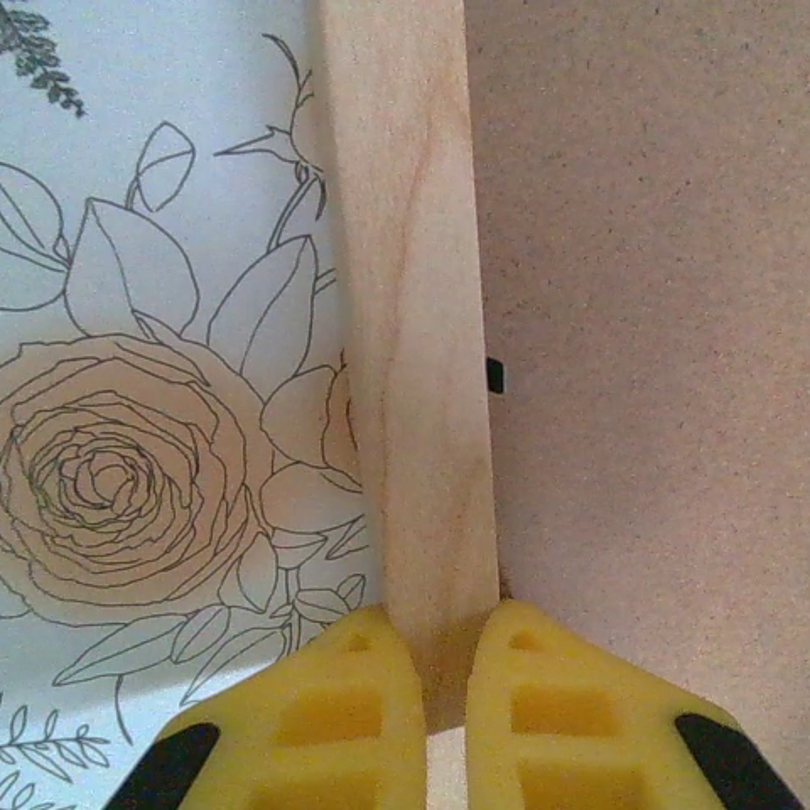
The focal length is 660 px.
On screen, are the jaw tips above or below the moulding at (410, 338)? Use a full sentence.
The jaw tips appear below the moulding at (410, 338) in the picture.
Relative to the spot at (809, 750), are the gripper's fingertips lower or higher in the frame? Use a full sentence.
In the frame, the gripper's fingertips appear higher than the spot at (809, 750).
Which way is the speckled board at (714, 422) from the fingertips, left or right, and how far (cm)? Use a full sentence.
Centering the tool tip on the speckled board at (714, 422) calls for a sideways translation of 4.1 centimetres right.
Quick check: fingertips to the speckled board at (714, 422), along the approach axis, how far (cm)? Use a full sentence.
Moving straight along its axis, the tool tip reaches the level of the speckled board at (714, 422) after 2.0 centimetres.
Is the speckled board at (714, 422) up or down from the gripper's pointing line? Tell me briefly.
You'd move up.
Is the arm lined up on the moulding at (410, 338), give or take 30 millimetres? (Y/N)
N
